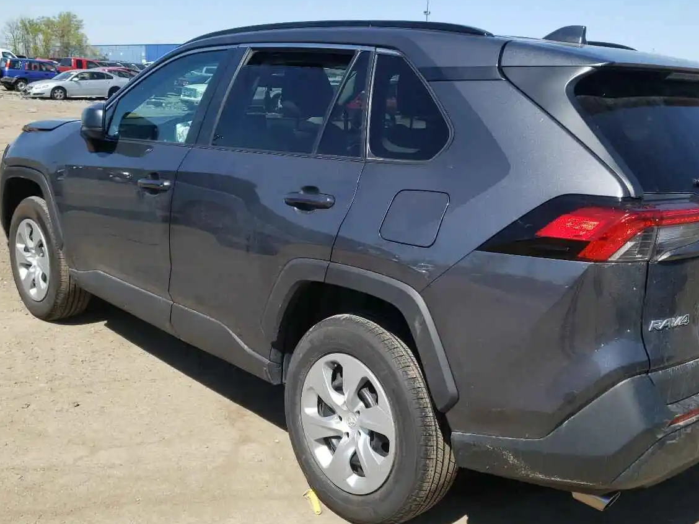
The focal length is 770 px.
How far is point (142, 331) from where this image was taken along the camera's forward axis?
5234mm

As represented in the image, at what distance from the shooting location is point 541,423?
2.46 metres

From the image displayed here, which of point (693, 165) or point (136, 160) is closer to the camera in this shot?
point (693, 165)

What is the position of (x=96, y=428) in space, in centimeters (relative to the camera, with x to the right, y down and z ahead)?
(-125, 83, 386)

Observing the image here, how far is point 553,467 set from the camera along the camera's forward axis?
2.47 m

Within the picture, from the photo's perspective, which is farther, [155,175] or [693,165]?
[155,175]

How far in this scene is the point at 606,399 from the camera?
235cm

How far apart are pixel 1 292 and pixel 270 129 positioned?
3424 mm

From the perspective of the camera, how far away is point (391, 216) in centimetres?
278

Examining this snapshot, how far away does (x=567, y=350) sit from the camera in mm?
2371

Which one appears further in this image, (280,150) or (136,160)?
(136,160)

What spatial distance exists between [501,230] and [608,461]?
796mm

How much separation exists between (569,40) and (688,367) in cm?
147

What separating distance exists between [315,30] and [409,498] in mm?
2060

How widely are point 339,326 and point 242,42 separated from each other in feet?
5.32

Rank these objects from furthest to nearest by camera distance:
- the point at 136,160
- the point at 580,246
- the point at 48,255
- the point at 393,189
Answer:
the point at 48,255, the point at 136,160, the point at 393,189, the point at 580,246

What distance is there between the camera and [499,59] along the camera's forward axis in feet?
8.79

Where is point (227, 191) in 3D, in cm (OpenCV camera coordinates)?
(-55, -32, 346)

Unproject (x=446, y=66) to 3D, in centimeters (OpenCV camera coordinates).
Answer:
(36, -72, 282)

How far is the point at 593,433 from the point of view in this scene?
2.37m

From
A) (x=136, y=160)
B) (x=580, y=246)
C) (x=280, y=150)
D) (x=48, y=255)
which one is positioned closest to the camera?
(x=580, y=246)

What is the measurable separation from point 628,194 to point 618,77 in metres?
0.56

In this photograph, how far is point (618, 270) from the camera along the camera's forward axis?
90.8 inches
